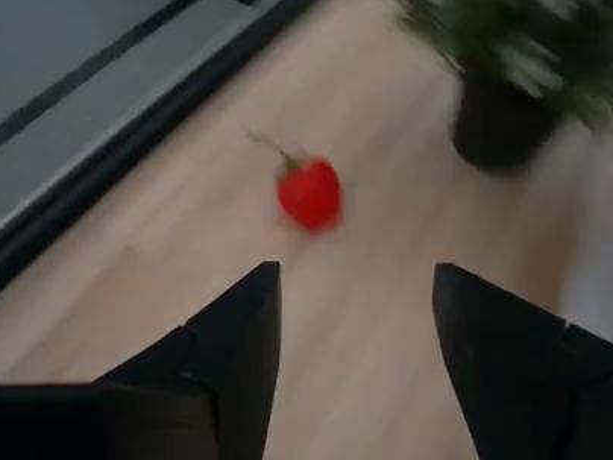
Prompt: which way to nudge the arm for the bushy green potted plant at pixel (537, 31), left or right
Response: right

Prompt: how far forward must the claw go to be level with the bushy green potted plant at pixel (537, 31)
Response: 0.132 m

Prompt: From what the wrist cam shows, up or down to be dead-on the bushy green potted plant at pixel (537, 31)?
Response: up

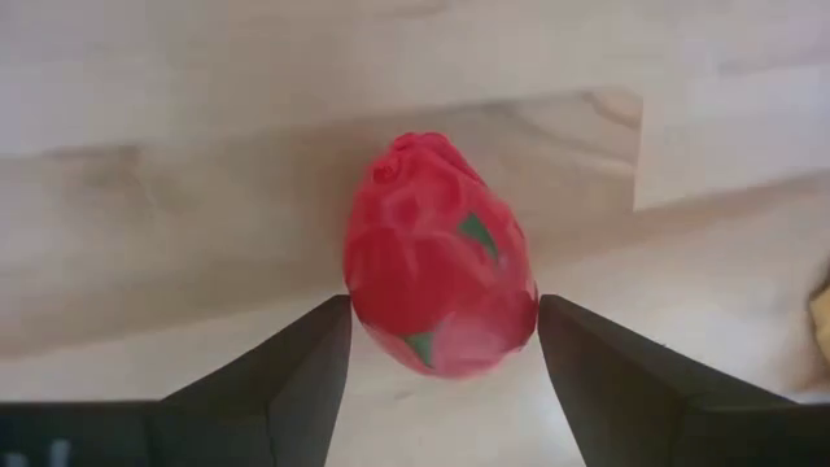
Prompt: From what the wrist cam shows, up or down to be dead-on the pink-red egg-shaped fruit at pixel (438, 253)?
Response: up

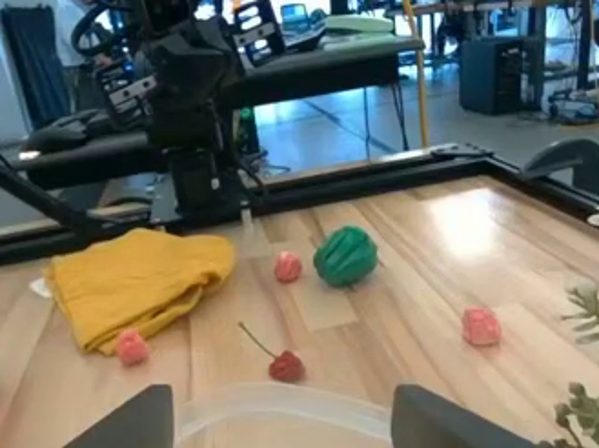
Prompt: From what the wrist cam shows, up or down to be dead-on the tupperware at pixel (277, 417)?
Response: down

